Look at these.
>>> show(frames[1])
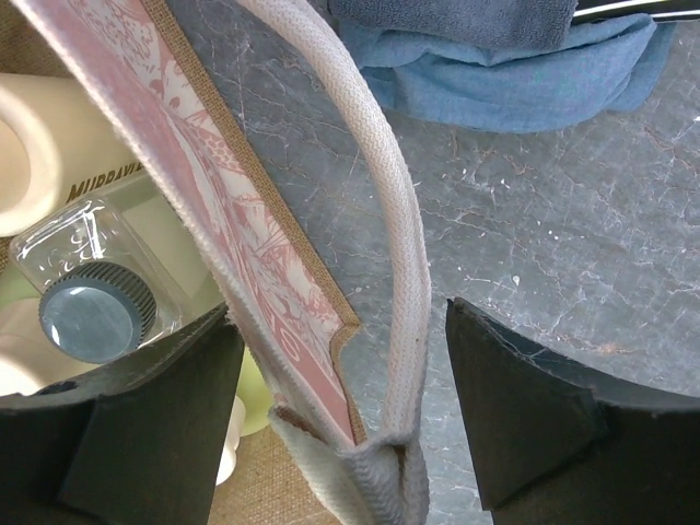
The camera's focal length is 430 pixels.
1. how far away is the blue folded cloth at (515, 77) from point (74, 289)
It comes to 26 cm.
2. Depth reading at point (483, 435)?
The camera is 11 cm from point (483, 435).
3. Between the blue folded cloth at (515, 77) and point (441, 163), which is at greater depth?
I think point (441, 163).
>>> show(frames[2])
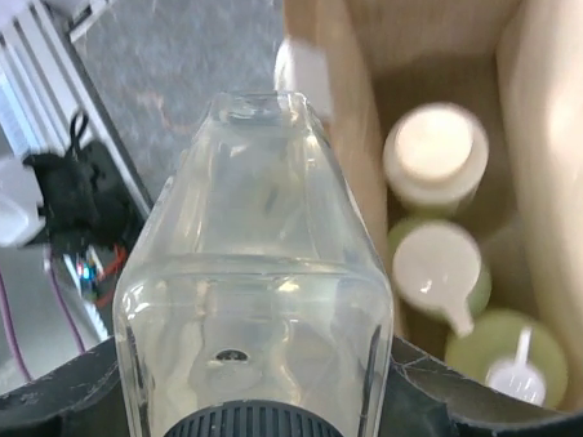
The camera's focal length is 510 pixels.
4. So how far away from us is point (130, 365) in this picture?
Roughly 9 cm from the viewpoint.
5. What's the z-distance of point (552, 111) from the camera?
The camera is 33 cm from point (552, 111).
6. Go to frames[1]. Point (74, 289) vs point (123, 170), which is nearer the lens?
Point (74, 289) is closest.
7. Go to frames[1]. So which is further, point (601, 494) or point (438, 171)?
Point (438, 171).
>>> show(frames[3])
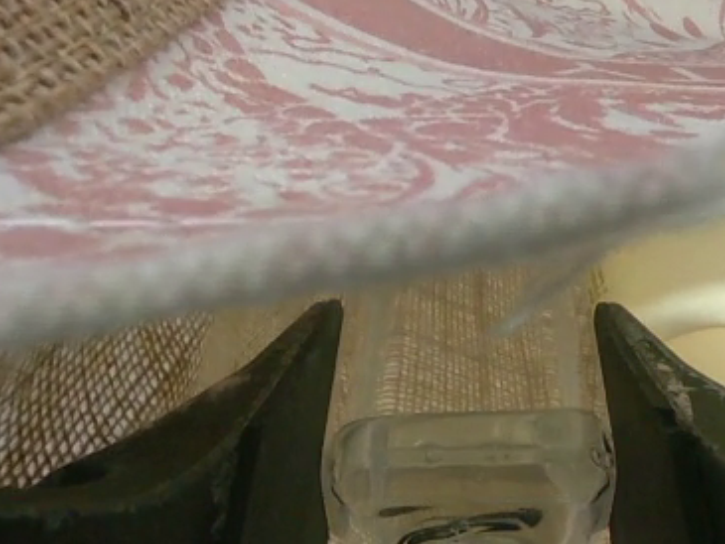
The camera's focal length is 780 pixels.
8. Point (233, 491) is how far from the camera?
8 cm or so.
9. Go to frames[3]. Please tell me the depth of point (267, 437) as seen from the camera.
Depth: 9 cm.
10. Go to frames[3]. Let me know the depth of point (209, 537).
Somewhere near 7 cm.
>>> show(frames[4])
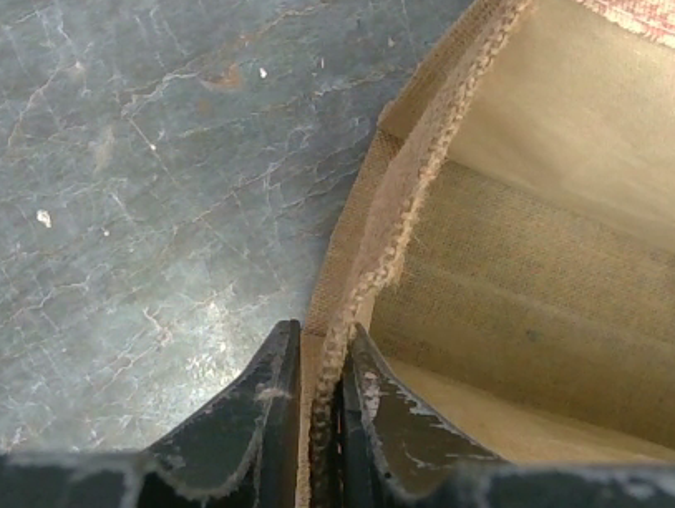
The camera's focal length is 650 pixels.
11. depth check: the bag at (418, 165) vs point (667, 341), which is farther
Point (667, 341) is further.
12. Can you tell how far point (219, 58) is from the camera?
Its depth is about 35 cm.
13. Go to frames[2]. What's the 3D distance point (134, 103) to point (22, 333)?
The distance is about 31 cm.
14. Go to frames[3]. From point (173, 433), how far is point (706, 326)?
~12 cm
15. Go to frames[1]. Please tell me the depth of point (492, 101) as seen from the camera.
That's 27 cm.
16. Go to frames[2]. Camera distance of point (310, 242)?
Maybe 10 cm.
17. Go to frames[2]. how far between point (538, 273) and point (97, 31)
Roughly 55 cm in a straight line.
